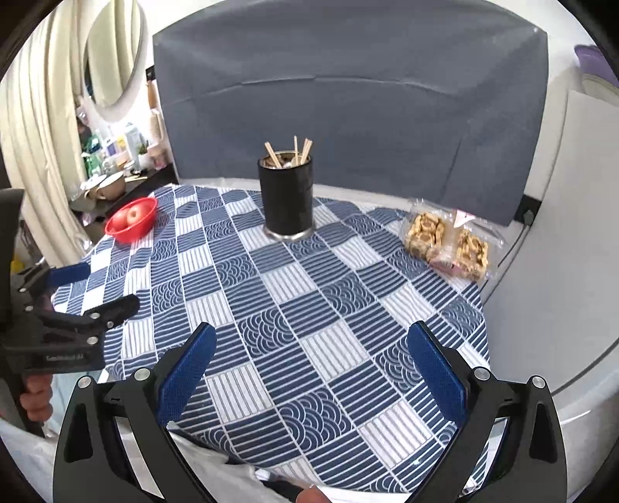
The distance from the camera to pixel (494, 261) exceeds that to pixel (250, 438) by 156 mm.
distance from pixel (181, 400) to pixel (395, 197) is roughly 640 mm
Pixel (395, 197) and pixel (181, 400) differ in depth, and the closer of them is pixel (181, 400).
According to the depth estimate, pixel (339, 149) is 565 mm from the camera.
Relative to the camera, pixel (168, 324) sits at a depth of 342 mm.
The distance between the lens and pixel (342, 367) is 293 mm.
